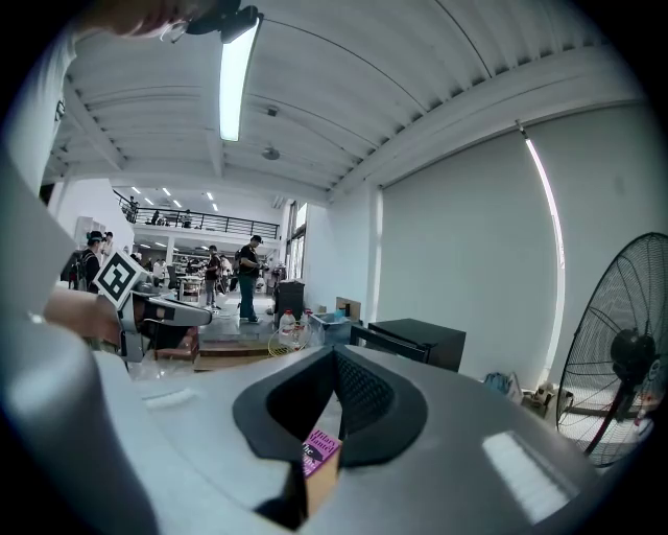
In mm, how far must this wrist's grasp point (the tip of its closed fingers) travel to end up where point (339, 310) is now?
1969

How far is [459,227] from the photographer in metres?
1.142

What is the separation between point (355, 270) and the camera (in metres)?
2.093

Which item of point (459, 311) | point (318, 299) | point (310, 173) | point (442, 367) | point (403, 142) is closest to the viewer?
point (442, 367)

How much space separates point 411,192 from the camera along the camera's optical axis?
1.594 m

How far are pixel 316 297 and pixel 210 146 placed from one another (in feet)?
9.569

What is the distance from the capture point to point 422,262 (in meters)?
1.465

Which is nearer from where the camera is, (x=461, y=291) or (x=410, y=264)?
(x=461, y=291)

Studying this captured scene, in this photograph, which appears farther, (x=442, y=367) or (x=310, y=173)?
(x=310, y=173)

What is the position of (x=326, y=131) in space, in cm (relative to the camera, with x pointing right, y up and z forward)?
(-8.5, 157.0, 145.5)

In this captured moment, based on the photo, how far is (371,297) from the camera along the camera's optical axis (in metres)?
1.878

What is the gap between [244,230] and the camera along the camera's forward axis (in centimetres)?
560.1

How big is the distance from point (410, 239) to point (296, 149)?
5.984 ft

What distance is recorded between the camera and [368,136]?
4.895 ft

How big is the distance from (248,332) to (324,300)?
4.735ft

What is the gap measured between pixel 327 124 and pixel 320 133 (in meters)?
0.144

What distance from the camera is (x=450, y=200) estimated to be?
1207mm

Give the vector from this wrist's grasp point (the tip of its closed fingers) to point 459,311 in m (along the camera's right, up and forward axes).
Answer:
(1.075, -0.306, 1.001)

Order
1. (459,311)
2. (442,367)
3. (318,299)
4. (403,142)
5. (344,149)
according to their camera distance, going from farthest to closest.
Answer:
1. (318,299)
2. (344,149)
3. (403,142)
4. (459,311)
5. (442,367)

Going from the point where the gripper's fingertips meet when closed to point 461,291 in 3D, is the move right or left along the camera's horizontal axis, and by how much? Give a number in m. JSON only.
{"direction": "right", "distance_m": 1.084}

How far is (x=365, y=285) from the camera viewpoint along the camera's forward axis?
1891 millimetres

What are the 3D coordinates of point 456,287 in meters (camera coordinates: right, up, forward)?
(1.054, -0.158, 1.151)

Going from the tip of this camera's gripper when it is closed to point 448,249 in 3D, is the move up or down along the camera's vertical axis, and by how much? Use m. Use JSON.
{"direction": "up", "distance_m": 0.235}

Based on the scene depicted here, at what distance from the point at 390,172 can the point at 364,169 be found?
0.356 metres

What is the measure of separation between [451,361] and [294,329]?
1.945 metres

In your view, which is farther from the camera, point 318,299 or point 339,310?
point 318,299

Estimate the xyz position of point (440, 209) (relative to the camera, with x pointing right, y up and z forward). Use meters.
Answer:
(1.029, 0.575, 1.293)
